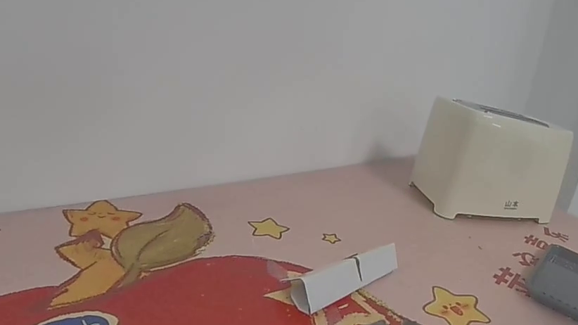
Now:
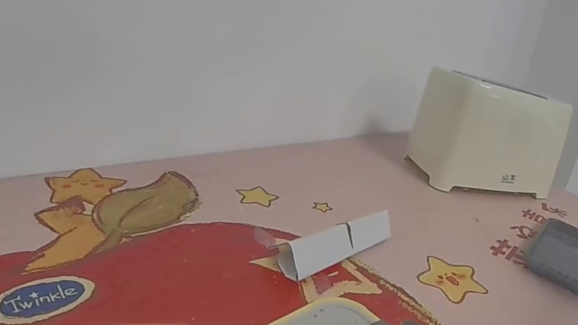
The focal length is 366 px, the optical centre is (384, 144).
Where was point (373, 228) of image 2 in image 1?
[381, 260]
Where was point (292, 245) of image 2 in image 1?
[304, 278]
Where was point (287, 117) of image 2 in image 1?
[295, 146]
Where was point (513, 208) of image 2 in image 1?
[516, 234]
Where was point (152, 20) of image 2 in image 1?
[166, 57]
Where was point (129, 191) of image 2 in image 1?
[146, 224]
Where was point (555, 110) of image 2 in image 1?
[556, 138]
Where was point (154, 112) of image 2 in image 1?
[167, 146]
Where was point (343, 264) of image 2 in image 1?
[352, 296]
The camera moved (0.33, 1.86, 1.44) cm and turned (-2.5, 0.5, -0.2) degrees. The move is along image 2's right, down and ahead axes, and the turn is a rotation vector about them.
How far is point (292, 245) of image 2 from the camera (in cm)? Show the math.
Match in image 1: (304, 278)
Lens distortion: too large to triangulate
Estimated depth ≈ 24.5 cm
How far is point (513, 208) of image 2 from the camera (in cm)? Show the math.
Match in image 1: (516, 234)
Lens distortion: too large to triangulate
Estimated depth ≈ 50.3 cm
